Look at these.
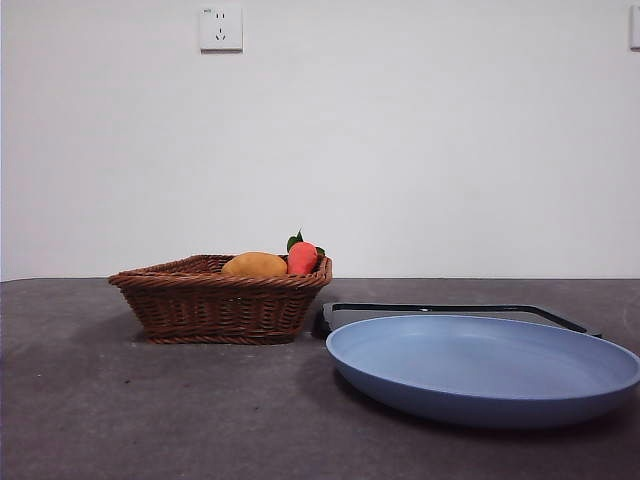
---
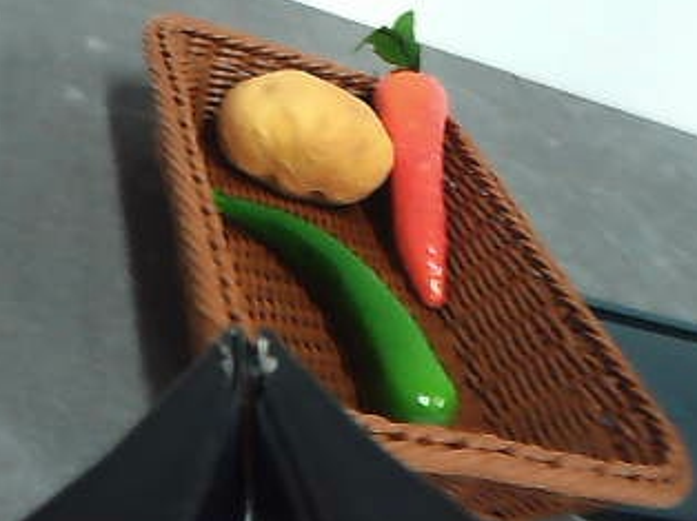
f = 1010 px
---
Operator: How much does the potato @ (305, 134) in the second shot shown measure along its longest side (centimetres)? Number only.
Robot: 9.1
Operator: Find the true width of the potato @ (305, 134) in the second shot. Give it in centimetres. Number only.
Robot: 6.2
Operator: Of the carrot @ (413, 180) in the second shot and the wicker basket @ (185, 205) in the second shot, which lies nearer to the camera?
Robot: wicker basket
